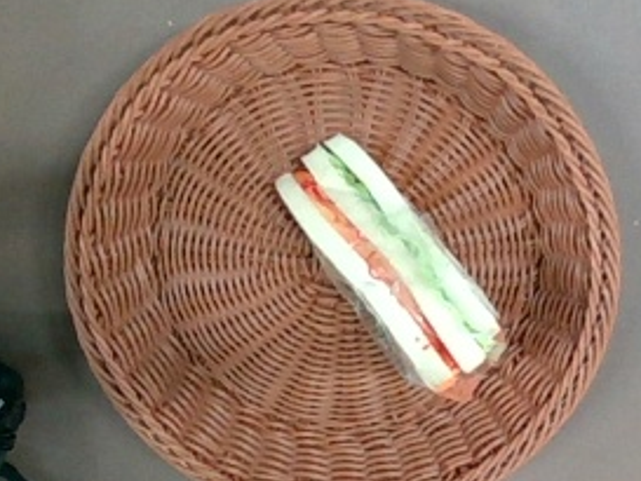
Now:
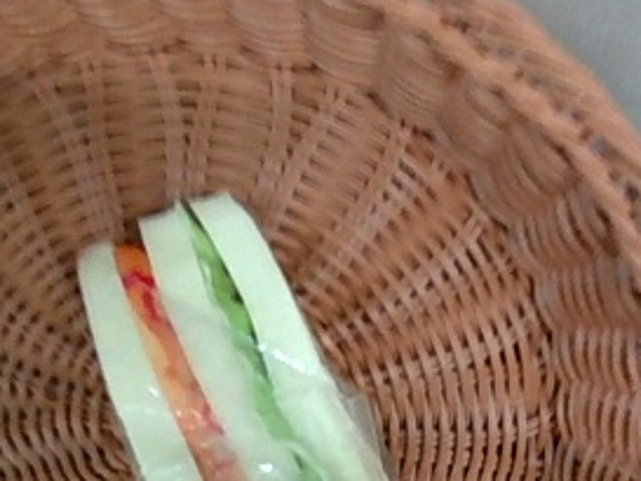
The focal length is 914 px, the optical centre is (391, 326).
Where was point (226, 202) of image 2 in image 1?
[342, 139]
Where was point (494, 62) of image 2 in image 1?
[453, 41]
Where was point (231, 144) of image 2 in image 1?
[334, 109]
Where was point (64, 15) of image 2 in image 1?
[243, 66]
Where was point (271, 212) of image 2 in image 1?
[362, 138]
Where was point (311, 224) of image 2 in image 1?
[382, 139]
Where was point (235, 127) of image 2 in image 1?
[335, 100]
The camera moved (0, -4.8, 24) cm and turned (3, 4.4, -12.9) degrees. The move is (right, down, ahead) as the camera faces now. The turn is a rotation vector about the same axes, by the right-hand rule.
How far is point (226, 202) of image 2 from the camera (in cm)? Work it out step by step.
Same point in image 1: (342, 139)
Lens distortion: small
With the camera's turn undone = (342, 139) rotated by (-3, -4.4, 12.9) degrees = (310, 173)
Shift in x = 310 - 226 = 84 px
Pixels from centre = 310 - 391 = -81 px
Depth = (focal length * move right - pixels from centre * move ahead) / shift = (914 * 0 - (-81) * 24) / 84 = (0 - (-1944)) / 84 = 1944 / 84 = 23.1 cm
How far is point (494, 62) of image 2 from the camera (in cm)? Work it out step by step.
Same point in image 1: (453, 41)
Lens distortion: small
With the camera's turn undone = (453, 41) rotated by (-3, -4.4, 12.9) degrees = (438, 106)
Shift in x = 438 - 494 = -56 px
Pixels from centre = 438 - 391 = 47 px
Depth = (focal length * move right - pixels from centre * move ahead) / shift = (914 * 0 - 47 * 24) / (-56) = (0 - 1128) / (-56) = -1128 / (-56) = 20.1 cm
